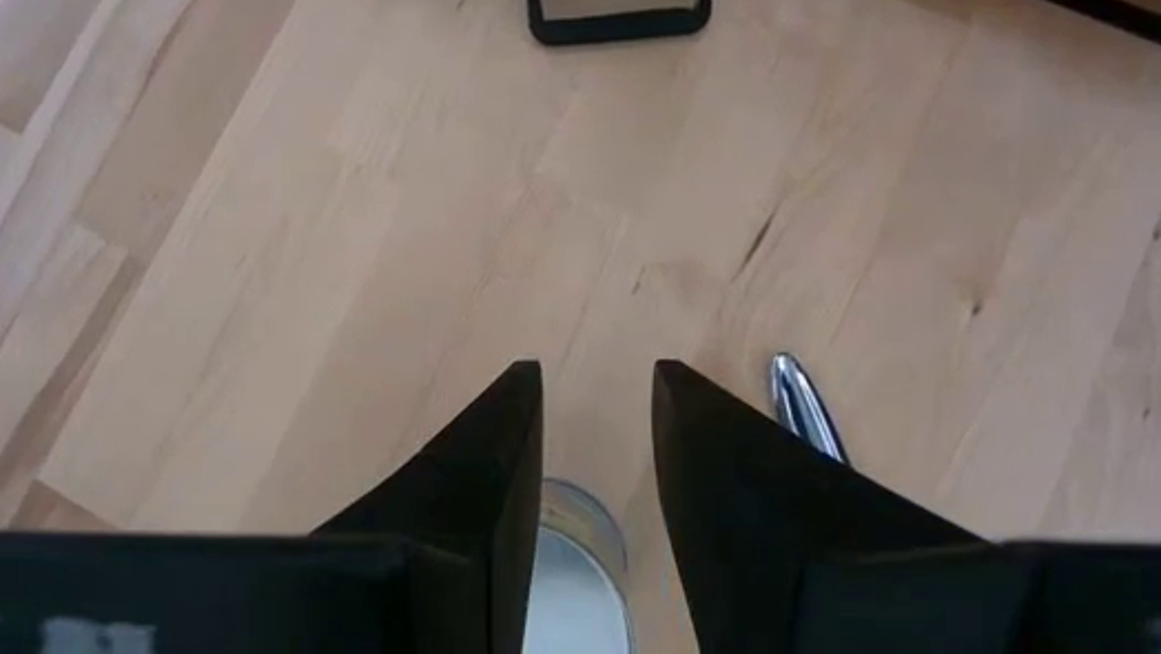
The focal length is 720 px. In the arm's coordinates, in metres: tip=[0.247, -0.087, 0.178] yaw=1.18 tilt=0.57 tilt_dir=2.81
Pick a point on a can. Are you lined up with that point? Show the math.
Can: at (577, 619)
Going straight down, the gripper lands at: (571, 409)
Gap right in the picture ≈ 0.000 m
Gap up in the picture ≈ -0.065 m
Picture right, in the arm's axes = (cos(yaw), sin(yaw)) = (cos(1.18), sin(1.18)) = (0.381, 0.925)
Picture up, in the arm's axes = (-sin(yaw), cos(yaw)) = (-0.925, 0.381)
Move = gap right × picture right + gap up × picture up = 0.000 × (0.381, 0.925) + (-0.065) × (-0.925, 0.381) = (0.060, -0.025) m
New position = tip + move = (0.247, -0.087) + (0.060, -0.025) = (0.307, -0.112) m
Length of the move = √(0.060² + (-0.025)²) = 0.065 m
Lined up (within 0.02 m)? 0.065 ≥ 0.02, so no
